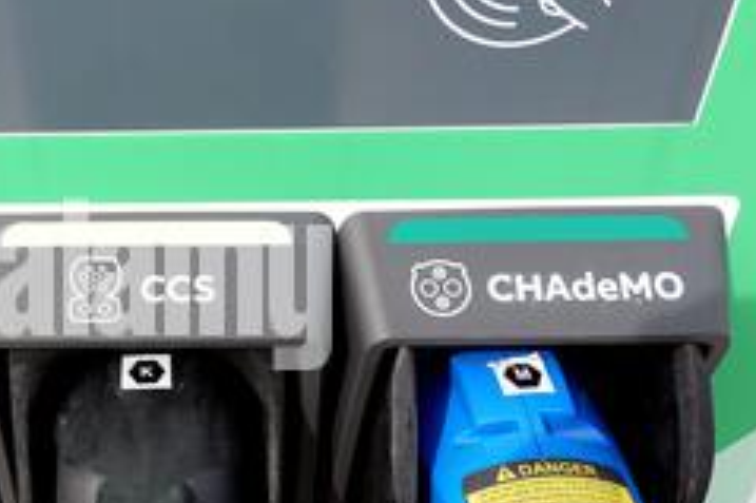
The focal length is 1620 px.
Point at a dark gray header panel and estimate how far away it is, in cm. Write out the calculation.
Location: (536, 276)
Edge pixels: (343, 279), (725, 276)
Size in pixels = √((725 - 343)² + (279 - 276)²) = 382 px
Actual size ≈ 15.3 cm
Depth = focal length × actual size / size in pixels = 1620 × 15.3 / 382 = 64.9 cm
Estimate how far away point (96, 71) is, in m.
0.633
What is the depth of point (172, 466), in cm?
65.1
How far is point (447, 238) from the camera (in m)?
0.656
